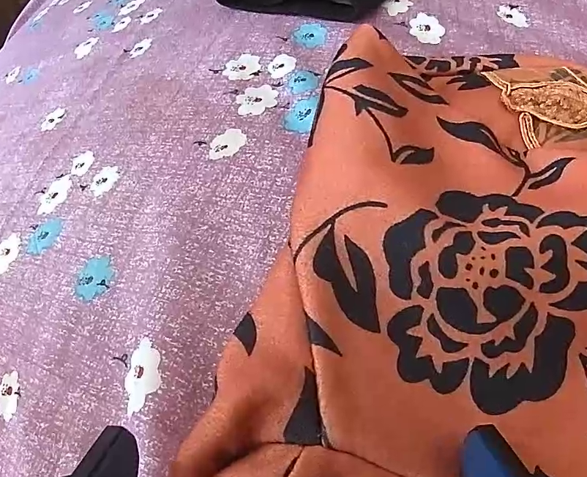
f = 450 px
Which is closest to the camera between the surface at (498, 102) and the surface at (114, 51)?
surface at (498, 102)
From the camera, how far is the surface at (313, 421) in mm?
107
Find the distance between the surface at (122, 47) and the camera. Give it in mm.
307
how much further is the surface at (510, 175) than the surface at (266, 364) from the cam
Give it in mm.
26
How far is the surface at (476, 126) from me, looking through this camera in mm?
164
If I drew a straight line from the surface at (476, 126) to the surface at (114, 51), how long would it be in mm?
271
